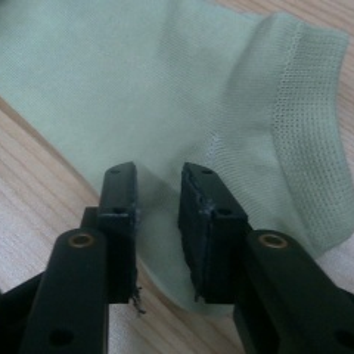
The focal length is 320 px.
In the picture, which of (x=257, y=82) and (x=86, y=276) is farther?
(x=257, y=82)

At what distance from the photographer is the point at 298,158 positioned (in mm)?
93

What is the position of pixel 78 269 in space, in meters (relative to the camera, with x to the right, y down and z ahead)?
(-0.019, 0.017, 0.059)

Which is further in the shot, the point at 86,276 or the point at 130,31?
the point at 130,31

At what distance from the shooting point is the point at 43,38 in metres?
0.125

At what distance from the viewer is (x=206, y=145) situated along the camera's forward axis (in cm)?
9.9

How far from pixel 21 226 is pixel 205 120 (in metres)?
0.076

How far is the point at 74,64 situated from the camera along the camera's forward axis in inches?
4.33

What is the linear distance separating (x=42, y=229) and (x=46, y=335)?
0.075 m

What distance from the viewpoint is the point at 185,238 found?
90 millimetres

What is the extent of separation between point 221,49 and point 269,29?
0.051ft

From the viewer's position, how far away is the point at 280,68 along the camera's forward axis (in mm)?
101

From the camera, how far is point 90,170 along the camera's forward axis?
9.9 cm

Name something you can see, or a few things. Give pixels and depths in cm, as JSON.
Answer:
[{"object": "ribbed cuff", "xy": [309, 125], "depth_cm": 9.4}, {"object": "sock", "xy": [147, 73], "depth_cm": 10.6}]

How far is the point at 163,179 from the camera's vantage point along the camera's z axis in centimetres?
9.7

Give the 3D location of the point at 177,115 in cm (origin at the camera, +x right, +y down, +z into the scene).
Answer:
(0.0, -1.9, 10.2)

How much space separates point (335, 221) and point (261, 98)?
40 mm
